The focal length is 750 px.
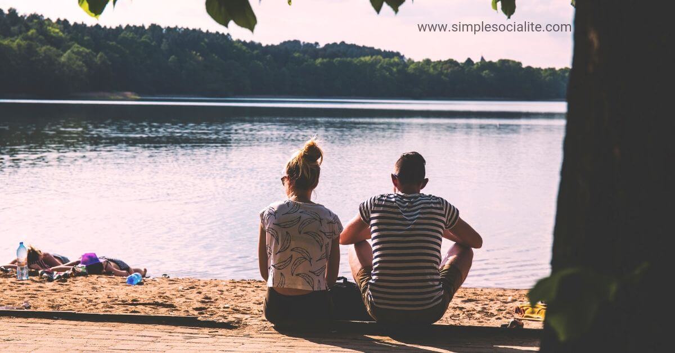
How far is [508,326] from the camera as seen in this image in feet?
13.9

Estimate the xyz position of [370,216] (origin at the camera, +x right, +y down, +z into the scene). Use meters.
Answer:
(0.17, 0.20, 3.84)

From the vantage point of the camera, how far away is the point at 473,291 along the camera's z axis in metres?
7.53

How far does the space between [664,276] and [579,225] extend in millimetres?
189

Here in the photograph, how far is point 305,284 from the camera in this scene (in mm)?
4078

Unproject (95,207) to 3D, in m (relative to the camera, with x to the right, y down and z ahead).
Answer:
(-4.58, 0.58, 14.22)

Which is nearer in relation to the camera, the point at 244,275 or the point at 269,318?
the point at 269,318

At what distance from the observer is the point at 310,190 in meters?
4.08

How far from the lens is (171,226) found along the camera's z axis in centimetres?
1226

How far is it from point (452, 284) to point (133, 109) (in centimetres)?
7079

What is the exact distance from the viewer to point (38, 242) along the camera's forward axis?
10766 mm

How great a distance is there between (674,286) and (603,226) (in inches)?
6.8

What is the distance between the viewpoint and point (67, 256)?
10.0m

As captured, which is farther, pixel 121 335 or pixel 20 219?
pixel 20 219

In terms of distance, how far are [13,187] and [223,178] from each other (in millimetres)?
5170

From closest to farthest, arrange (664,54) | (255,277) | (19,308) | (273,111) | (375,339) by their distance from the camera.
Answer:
(664,54) < (375,339) < (19,308) < (255,277) < (273,111)

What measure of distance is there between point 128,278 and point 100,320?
9.52 feet

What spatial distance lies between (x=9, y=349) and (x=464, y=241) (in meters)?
2.37

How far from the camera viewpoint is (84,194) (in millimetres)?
15844

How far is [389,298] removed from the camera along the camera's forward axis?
380cm

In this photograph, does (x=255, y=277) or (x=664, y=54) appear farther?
(x=255, y=277)

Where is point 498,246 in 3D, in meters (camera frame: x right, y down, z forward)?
(2.40, 1.05, 11.23)

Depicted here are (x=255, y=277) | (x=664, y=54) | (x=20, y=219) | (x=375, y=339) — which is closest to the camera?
(x=664, y=54)
